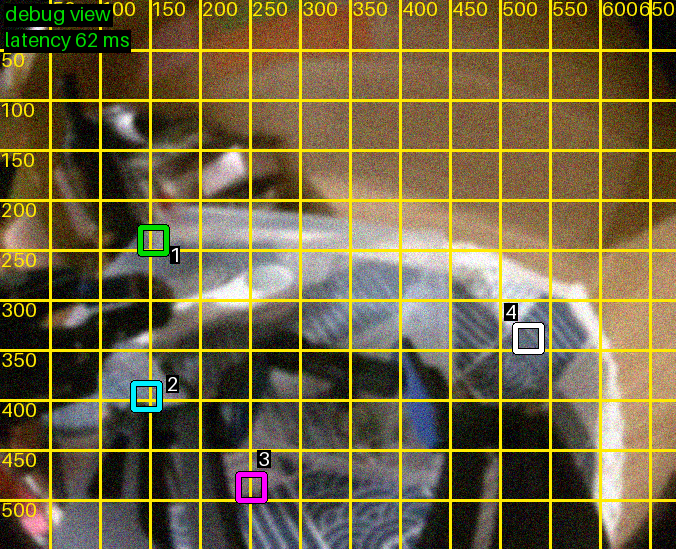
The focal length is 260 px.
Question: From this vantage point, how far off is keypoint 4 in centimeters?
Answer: 18.5

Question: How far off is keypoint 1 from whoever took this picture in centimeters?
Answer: 20.6

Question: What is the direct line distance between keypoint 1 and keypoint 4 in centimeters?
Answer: 36.6

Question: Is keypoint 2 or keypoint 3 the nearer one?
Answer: keypoint 3

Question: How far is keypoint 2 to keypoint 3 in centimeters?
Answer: 11.3

